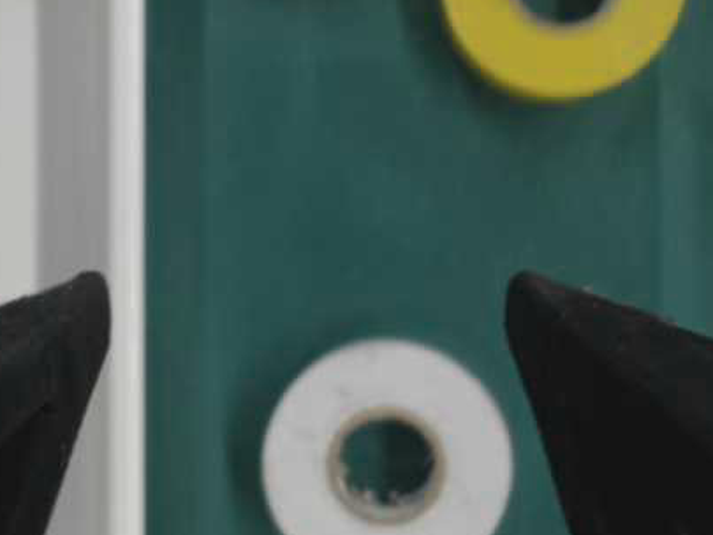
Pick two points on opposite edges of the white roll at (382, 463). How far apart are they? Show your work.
True size ≈ 7.6 cm
Opposite edges: (276, 410), (498, 521)
Apparent size = √((498 - 276)² + (521 - 410)²) = 248 px
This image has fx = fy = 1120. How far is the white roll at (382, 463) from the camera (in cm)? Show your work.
Depth = focal length · true size / apparent size = 1120 · 7.6 / 248 = 34.3 cm
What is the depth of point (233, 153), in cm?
36.5
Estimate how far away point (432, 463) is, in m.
0.347
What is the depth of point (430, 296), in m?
0.362
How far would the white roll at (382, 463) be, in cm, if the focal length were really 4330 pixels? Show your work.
Depth = focal length · true size / apparent size = 4330 · 7.6 / 248 = 132.7 cm
